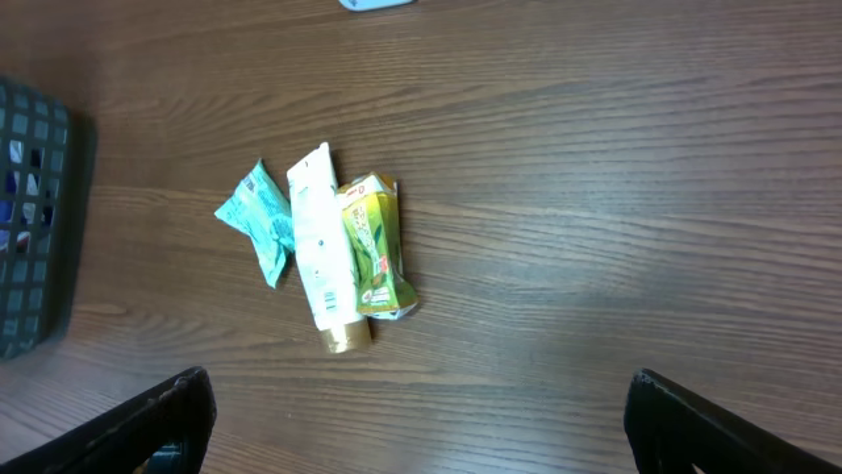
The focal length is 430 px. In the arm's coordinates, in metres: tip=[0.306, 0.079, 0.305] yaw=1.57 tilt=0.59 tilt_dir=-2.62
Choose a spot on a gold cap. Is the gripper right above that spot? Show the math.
Gold cap: at (344, 337)
Where the gripper would land: (526, 296)
Offset right in the image ≈ -0.166 m
Offset up in the image ≈ -0.041 m
Image right, in the arm's axes = (cos(yaw), sin(yaw)) = (cos(1.57), sin(1.57)) = (0.001, 1.000)
Image up, in the arm's axes = (-sin(yaw), cos(yaw)) = (-1.000, 0.001)
Move = offset right * image right + offset up * image up = -0.166 * (0.001, 1.000) + (-0.041) * (-1.000, 0.001) = (0.041, -0.166) m
Target = tip + move = (0.306, 0.079) + (0.041, -0.166) = (0.347, -0.087) m
Distance to move = sqrt(0.041^2 + (-0.166)^2) = 0.171 m
Lined up (within 0.02 m)? 0.171 >= 0.02, so no
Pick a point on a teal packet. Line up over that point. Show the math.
Teal packet: at (255, 212)
Where the gripper would land: (526, 296)
Offset right in the image ≈ -0.289 m
Offset up in the image ≈ 0.085 m
Image right, in the arm's axes = (cos(yaw), sin(yaw)) = (cos(1.57), sin(1.57)) = (0.001, 1.000)
Image up, in the arm's axes = (-sin(yaw), cos(yaw)) = (-1.000, 0.001)
Move = offset right * image right + offset up * image up = -0.289 * (0.001, 1.000) + 0.085 * (-1.000, 0.001) = (-0.085, -0.289) m
Target = tip + move = (0.306, 0.079) + (-0.085, -0.289) = (0.221, -0.210) m
Distance to move = sqrt((-0.085)^2 + (-0.289)^2) = 0.301 m
Lined up to begin with (within 0.02 m)? 0.301 >= 0.02, so no
